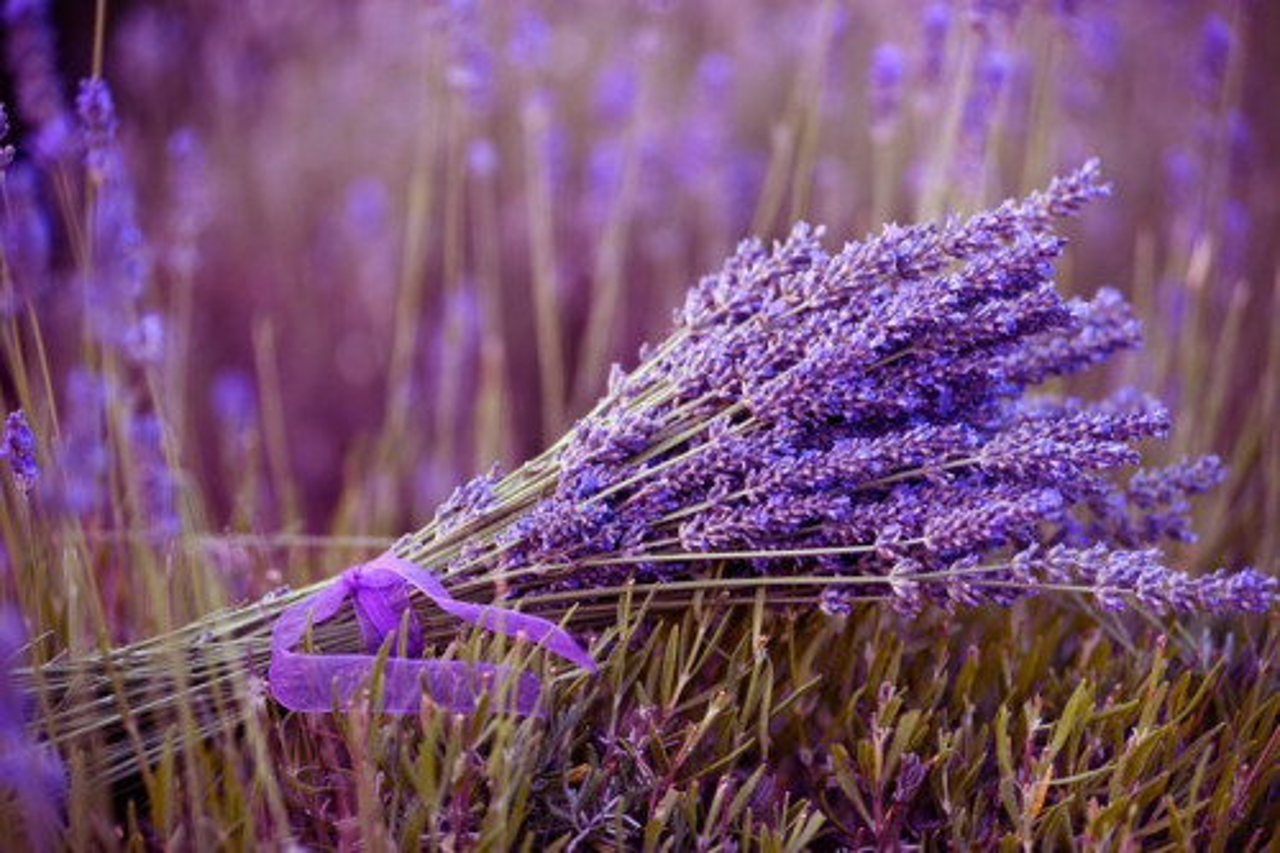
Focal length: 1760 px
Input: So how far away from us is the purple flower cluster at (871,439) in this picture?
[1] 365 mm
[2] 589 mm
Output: 2
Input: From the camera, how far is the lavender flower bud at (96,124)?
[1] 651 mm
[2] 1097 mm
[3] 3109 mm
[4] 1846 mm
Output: 1
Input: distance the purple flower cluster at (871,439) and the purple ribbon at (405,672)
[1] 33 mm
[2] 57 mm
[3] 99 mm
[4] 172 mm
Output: 4
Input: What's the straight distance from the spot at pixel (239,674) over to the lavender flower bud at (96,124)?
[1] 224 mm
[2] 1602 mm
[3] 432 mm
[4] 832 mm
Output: 1
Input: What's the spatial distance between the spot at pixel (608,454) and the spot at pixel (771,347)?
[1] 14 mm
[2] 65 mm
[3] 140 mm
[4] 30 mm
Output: 2
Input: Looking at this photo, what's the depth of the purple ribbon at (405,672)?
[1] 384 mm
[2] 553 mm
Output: 2
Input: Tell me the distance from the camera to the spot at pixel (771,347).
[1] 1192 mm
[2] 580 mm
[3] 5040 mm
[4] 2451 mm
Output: 2
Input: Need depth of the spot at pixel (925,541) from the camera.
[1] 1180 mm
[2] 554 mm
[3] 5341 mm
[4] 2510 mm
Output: 2
